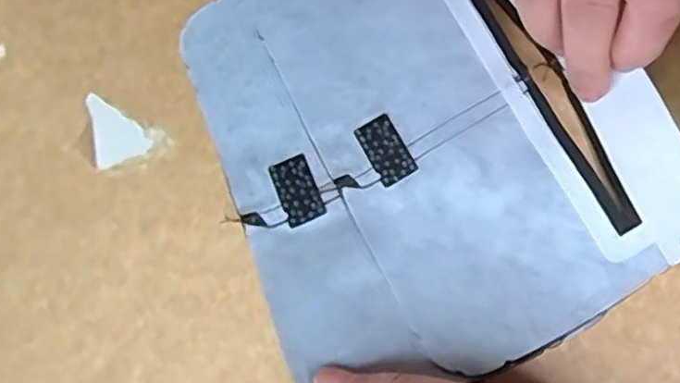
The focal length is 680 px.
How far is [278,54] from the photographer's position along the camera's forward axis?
0.304 metres

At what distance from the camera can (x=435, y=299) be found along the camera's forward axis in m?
0.263

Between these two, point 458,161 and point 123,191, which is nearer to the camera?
point 458,161

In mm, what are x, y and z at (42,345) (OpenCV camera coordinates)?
(-116, 60, 302)

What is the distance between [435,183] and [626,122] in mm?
81

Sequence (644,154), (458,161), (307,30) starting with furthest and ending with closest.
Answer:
(307,30), (458,161), (644,154)

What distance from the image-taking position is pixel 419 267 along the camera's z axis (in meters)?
0.268

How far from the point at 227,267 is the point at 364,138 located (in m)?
0.077

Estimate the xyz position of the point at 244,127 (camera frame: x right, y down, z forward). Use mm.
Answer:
(-40, -28, 304)

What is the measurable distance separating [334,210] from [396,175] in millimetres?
29

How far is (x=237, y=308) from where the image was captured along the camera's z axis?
0.948ft

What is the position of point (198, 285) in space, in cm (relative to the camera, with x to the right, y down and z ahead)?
(-5.6, 3.7, 29.4)

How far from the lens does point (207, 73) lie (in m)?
0.312

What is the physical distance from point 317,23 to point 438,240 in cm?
11.1

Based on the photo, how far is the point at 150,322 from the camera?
294 mm

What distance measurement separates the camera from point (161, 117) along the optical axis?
1.024ft

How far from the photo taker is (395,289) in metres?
0.266

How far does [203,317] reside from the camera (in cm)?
29.1

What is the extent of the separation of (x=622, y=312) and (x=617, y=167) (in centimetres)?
5.7

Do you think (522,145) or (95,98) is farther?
(95,98)

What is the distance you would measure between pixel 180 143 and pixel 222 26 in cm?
5.6

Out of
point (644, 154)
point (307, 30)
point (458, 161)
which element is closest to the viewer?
point (644, 154)
